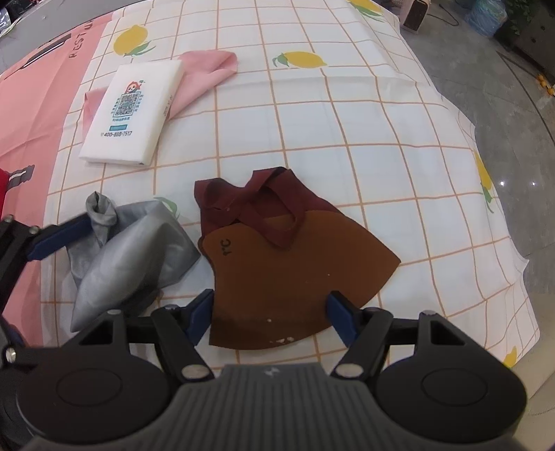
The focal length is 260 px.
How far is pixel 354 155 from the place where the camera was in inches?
7.52

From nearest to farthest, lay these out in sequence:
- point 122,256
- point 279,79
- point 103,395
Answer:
point 103,395
point 122,256
point 279,79

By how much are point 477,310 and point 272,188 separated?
0.629ft

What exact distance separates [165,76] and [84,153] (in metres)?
0.091

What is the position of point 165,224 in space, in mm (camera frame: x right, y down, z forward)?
(-63, -1, 138)

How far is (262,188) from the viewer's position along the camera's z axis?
161 millimetres

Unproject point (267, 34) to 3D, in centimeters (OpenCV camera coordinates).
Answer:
(-1.0, -20.9, 23.0)

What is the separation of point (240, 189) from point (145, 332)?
0.107 meters

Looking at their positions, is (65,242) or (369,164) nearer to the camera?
(65,242)

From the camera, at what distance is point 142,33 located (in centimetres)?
22.8

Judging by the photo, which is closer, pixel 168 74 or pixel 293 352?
pixel 293 352

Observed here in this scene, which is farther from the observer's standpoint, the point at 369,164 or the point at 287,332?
the point at 369,164

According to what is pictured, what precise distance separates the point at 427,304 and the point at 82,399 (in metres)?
0.200

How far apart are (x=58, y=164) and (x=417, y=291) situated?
0.324 meters

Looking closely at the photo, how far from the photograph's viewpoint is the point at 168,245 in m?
0.145

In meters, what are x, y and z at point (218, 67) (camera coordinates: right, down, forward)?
(-0.054, -0.146, 0.205)

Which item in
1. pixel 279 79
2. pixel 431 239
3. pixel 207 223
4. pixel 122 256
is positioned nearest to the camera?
pixel 122 256

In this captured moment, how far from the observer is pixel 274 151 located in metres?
0.187

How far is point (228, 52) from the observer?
0.200m

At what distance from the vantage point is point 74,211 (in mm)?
165

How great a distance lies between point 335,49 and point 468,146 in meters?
0.170

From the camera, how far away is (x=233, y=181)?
17.9 cm

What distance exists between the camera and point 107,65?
212mm
